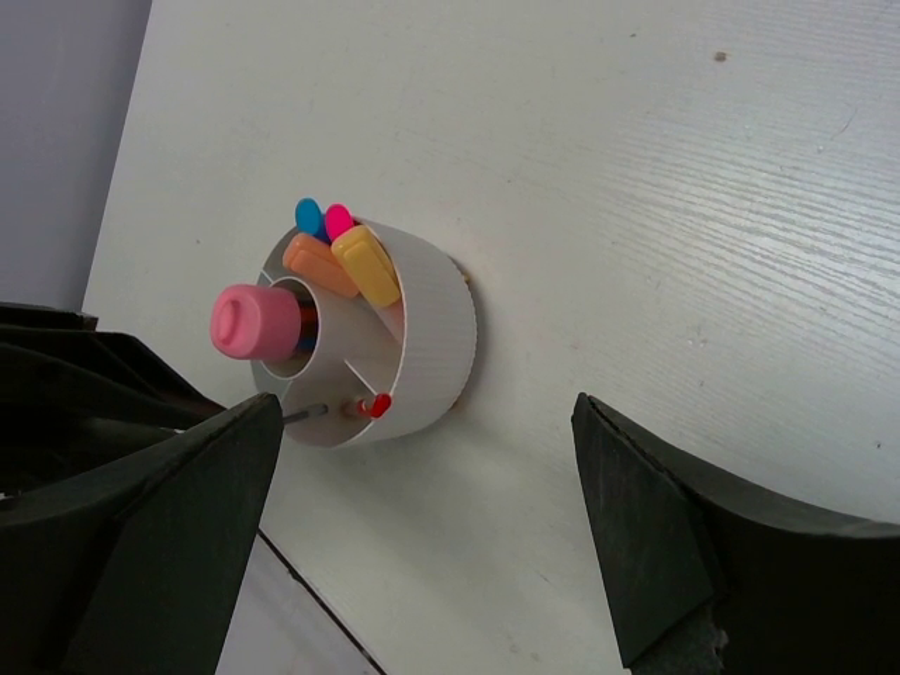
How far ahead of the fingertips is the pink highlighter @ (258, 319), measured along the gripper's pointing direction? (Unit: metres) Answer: 0.114 metres
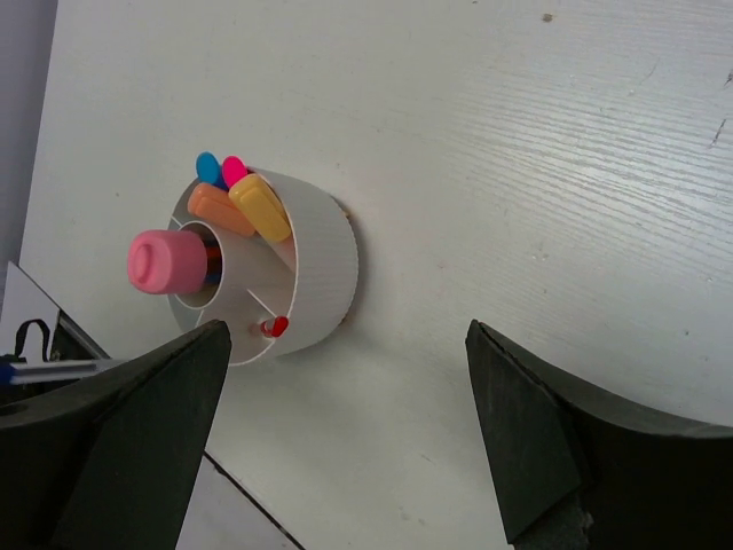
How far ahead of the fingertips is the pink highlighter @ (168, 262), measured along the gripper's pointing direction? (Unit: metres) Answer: 0.101 metres
